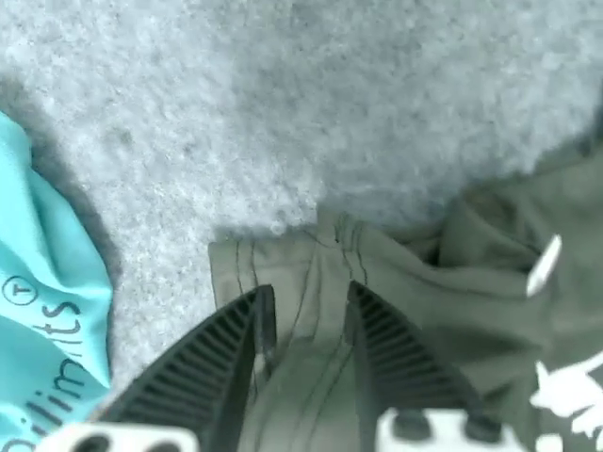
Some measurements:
What distance separates the spot at pixel (236, 347) from the camera, in centimeters? Answer in a sentence.
I'd say 10.4 centimeters.
For this image, determine the depth of the spot at pixel (240, 304). (Unit: centimeters) Tell me briefly.
Somewhere near 12.1 centimeters.
Could you check which is nearer to the camera, the spot at pixel (114, 376) or the spot at pixel (263, 292)? Answer in a sentence.
The spot at pixel (263, 292) is nearer the lens.
camera to the spot at pixel (236, 337) distance pls
(Unit: centimeters) Tell me briefly.
Roughly 10.8 centimeters from the viewpoint.
